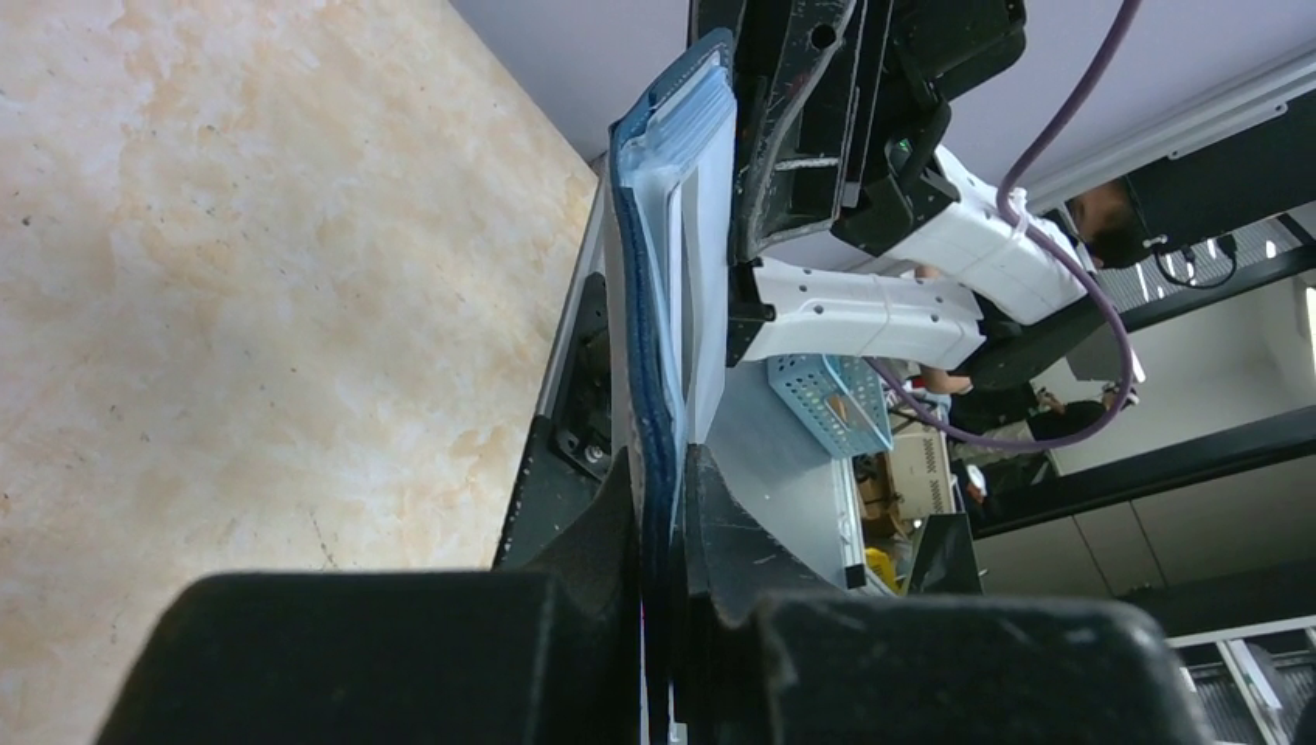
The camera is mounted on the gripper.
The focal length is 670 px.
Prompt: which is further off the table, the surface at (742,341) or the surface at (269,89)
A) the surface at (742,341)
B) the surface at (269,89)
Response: A) the surface at (742,341)

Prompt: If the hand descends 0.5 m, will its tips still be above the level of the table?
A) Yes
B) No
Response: B) No

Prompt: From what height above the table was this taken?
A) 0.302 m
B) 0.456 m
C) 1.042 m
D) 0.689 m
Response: A) 0.302 m

